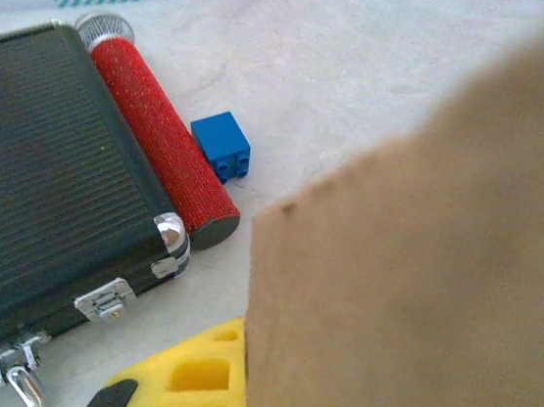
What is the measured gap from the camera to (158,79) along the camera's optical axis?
34.1cm

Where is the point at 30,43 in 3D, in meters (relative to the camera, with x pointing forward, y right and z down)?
(0.253, -0.165, -0.110)

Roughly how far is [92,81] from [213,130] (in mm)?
85

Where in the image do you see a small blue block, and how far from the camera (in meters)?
(222, 145), 0.270 meters

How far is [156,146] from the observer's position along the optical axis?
0.834ft

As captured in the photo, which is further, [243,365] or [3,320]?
[3,320]

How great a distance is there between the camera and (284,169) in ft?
0.999

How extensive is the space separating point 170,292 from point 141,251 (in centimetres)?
6.1

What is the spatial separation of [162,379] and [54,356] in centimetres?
19.7

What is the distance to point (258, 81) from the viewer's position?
353mm

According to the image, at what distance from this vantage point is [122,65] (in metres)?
0.286

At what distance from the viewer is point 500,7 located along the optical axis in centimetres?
46.5

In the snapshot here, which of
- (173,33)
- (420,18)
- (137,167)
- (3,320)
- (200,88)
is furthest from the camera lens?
(420,18)

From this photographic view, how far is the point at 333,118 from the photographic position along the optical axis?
33.9 centimetres

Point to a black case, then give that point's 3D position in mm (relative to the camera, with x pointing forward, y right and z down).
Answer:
[39, 174], at (203, -126, -16)

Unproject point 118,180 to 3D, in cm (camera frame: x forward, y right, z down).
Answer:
(20.6, -8.4, -1.3)

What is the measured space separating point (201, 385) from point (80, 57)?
0.252m

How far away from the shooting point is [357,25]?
415mm

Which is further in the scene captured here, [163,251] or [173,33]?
[173,33]

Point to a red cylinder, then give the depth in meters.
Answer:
(163,144), 0.256 meters
